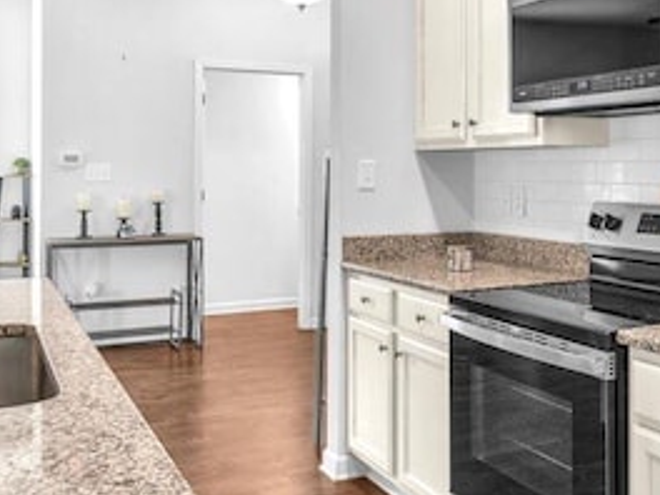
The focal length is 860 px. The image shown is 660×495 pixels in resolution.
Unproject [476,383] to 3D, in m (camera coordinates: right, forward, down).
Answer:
(0.43, 2.50, 0.39)

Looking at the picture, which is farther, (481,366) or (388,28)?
(388,28)

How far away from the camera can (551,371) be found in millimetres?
2133

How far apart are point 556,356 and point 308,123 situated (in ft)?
16.4

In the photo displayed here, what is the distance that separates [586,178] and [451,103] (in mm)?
613

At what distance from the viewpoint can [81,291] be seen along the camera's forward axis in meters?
6.29

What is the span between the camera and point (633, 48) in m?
2.21

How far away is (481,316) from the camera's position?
2.44m

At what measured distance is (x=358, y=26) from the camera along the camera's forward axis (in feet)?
11.3

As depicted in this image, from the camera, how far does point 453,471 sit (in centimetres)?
265

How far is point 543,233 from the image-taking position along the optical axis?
128 inches

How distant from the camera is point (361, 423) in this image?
3412 mm

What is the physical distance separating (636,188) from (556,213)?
46 cm

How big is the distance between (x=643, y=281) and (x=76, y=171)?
4571mm

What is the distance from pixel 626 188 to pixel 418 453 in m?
1.14

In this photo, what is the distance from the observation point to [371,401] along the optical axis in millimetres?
3302

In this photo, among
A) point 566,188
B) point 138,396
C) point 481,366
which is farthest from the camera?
point 138,396

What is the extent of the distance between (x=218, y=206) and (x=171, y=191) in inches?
42.2

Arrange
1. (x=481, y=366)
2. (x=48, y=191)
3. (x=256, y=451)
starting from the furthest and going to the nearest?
(x=48, y=191) > (x=256, y=451) > (x=481, y=366)

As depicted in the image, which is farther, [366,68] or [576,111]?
[366,68]

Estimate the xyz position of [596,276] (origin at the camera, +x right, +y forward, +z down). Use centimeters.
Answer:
(87, 273, 9)

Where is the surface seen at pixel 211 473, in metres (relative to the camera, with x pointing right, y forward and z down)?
(-0.47, 3.69, 0.91)

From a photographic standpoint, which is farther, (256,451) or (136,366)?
(136,366)
